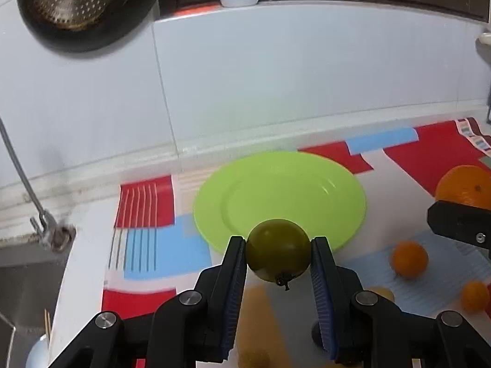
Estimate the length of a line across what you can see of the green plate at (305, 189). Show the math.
Physical size ≈ 22.3 cm
Edges: (193, 202), (365, 199)
Size in pixels = √((365 − 193)² + (202 − 199)²) = 172 px
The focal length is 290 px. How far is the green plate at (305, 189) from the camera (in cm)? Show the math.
Depth = focal length × physical size / size in pixels = 290 × 22.3 / 172 = 37.6 cm
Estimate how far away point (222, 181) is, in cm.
40.4
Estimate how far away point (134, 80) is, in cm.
35.2
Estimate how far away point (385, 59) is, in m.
0.445
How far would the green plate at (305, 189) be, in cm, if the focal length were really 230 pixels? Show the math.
Depth = focal length × physical size / size in pixels = 230 × 22.3 / 172 = 29.8 cm
